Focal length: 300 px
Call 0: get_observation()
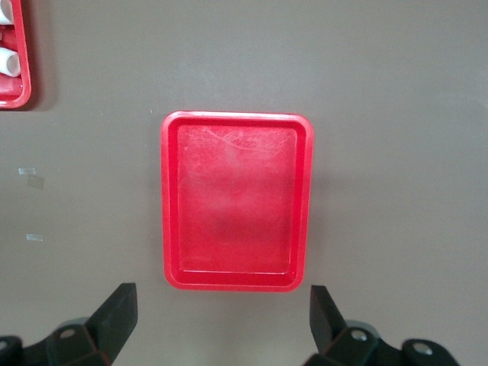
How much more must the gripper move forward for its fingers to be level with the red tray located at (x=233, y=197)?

39.4 cm.

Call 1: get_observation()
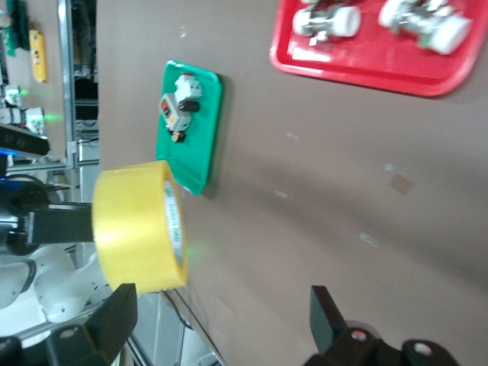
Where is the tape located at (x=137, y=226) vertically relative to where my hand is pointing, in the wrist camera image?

2.4 cm up.

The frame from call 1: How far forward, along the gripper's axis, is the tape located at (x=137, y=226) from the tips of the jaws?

About 5.0 cm along the axis.

